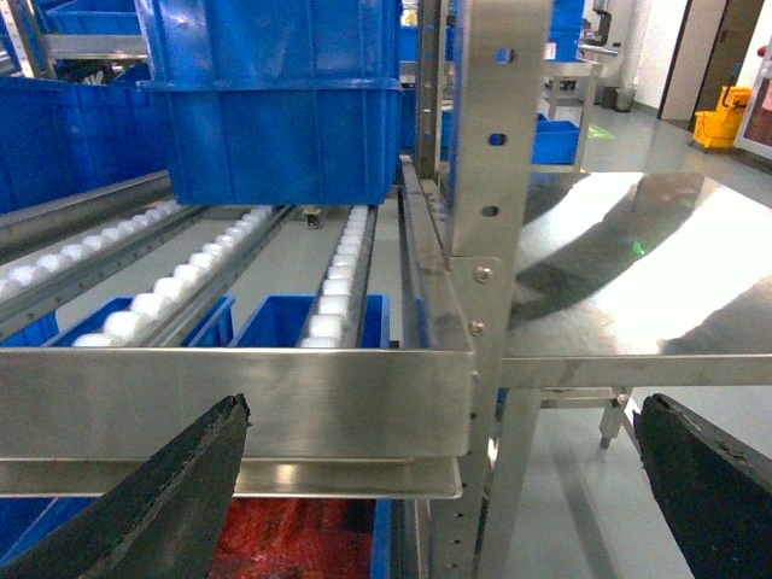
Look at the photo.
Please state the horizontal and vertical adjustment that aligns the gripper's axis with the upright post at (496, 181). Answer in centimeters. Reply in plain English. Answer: Shift 5.4 cm right and 2.3 cm down.
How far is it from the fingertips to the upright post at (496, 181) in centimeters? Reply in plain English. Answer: 25.0 cm in a straight line.
